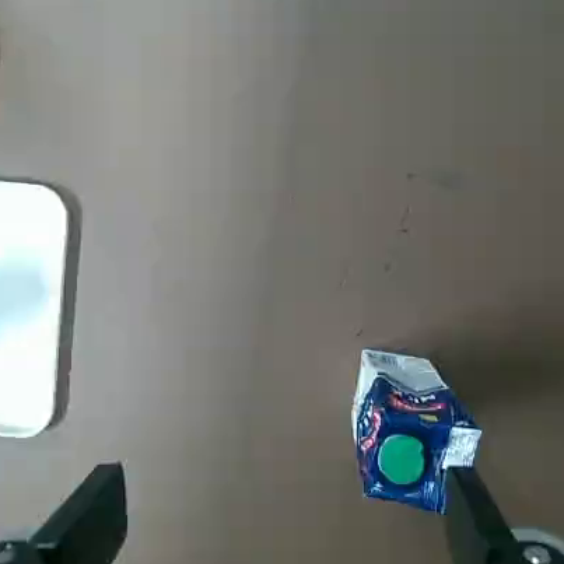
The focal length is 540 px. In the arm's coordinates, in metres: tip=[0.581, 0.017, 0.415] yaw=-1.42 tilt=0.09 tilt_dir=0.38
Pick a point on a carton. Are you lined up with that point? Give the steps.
Carton: at (410, 435)
Going straight down, the gripper lands at: (321, 324)
Error right in the picture ≈ 0.066 m
Error up in the picture ≈ -0.060 m
Picture right, in the arm's axes = (cos(yaw), sin(yaw)) = (cos(-1.42), sin(-1.42)) = (0.150, -0.989)
Picture up, in the arm's axes = (-sin(yaw), cos(yaw)) = (0.989, 0.150)
Move = error right · picture right + error up · picture up = 0.066 · (0.150, -0.989) + (-0.060) · (0.989, 0.150) = (-0.049, -0.074) m
Goal = tip + move = (0.581, 0.017) + (-0.049, -0.074) = (0.532, -0.057) m
Length of the move = √((-0.049)² + (-0.074)²) = 0.089 m
Lined up (within 0.02 m)? 0.089 ≥ 0.02, so no
